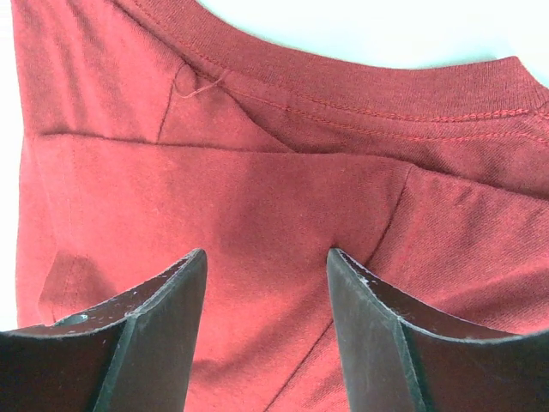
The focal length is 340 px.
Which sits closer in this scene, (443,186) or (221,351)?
(443,186)

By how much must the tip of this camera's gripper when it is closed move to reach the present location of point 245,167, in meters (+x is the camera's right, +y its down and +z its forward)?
(-0.009, -0.038, 0.001)

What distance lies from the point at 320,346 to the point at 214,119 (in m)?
0.115

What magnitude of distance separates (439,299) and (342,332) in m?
0.053

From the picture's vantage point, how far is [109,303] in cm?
8.6

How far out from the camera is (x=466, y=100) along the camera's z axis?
12.0cm

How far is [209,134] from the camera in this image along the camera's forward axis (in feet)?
0.501

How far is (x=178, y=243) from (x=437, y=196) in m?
0.121

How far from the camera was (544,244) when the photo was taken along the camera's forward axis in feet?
0.390

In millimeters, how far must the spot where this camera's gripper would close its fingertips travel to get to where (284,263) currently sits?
9

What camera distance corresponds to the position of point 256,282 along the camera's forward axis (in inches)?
6.22

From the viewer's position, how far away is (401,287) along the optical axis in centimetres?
14.4

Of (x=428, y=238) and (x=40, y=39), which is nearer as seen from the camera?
(x=428, y=238)

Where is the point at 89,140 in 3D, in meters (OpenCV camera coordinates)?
(-0.096, -0.036, 0.173)

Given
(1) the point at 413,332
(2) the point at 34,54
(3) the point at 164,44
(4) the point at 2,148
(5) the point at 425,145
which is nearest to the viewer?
(1) the point at 413,332

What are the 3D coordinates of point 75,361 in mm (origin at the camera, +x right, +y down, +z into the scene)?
(-30, 23, 50)

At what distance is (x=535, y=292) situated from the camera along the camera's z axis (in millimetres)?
132

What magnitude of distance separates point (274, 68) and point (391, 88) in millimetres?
47

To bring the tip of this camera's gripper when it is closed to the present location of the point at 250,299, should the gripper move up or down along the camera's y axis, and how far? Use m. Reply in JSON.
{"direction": "down", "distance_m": 0.024}

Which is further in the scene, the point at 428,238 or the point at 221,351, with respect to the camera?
the point at 221,351

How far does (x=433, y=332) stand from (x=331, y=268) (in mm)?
74

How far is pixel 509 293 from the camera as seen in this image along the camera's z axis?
13.6 cm

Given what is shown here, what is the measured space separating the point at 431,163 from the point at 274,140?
0.209ft

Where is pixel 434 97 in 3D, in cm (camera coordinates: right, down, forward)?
(5.9, -4.1, 12.4)

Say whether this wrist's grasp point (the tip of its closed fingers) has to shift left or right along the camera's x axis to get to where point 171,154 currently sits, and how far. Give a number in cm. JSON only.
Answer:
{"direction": "left", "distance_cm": 4.5}

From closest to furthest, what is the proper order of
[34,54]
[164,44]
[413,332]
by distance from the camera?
[413,332]
[164,44]
[34,54]

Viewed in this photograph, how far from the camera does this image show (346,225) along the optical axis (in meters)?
0.142
